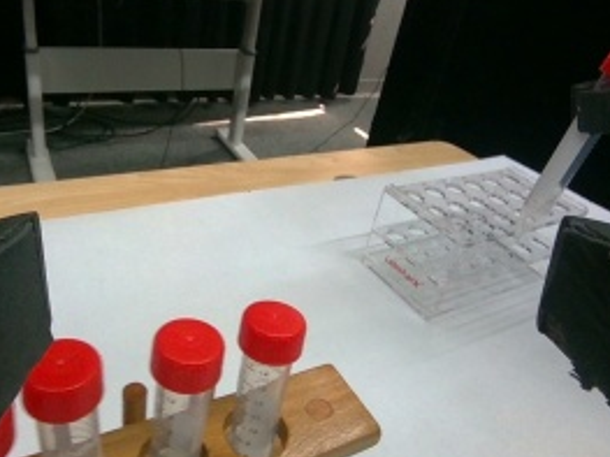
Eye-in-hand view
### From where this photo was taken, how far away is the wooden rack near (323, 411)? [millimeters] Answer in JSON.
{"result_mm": 191}

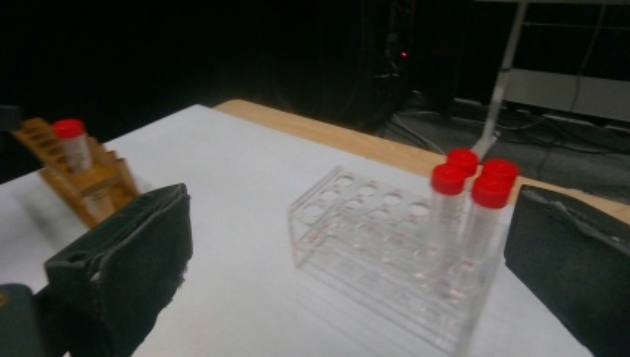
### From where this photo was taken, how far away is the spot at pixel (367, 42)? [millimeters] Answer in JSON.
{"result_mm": 1456}

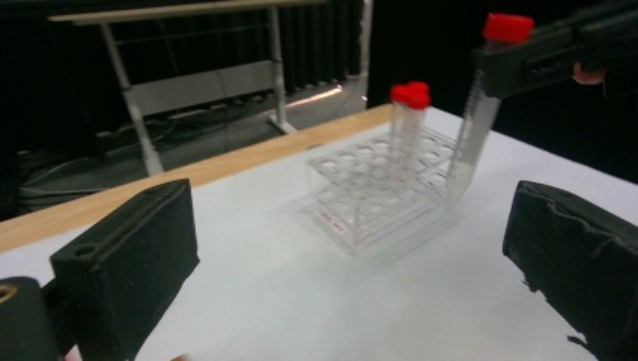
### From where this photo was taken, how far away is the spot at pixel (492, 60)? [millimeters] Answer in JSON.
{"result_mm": 163}

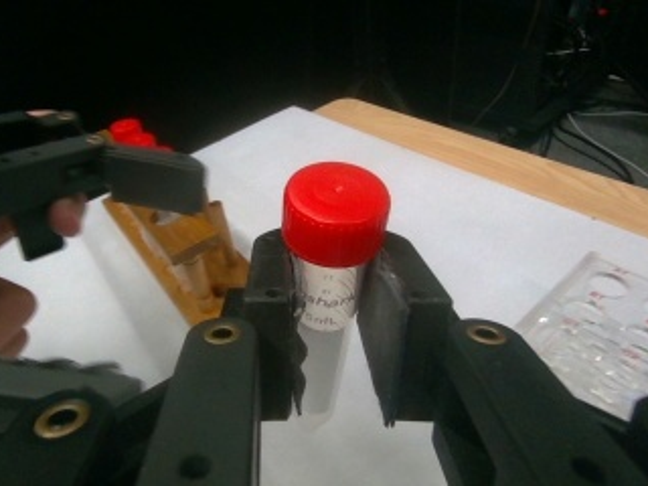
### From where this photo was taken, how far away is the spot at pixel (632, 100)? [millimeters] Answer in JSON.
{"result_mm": 1798}

